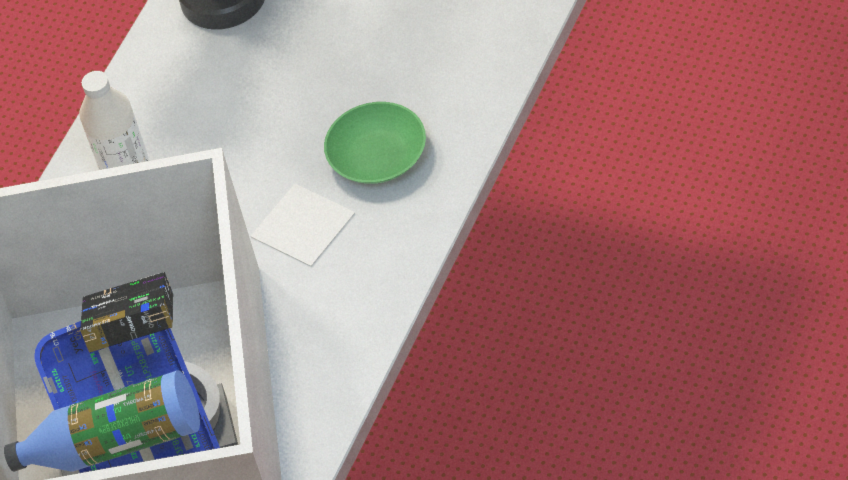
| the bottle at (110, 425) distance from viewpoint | 308 cm. |
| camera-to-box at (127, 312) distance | 310 cm. |
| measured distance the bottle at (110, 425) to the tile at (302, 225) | 43 cm. |
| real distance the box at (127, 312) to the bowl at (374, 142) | 48 cm. |
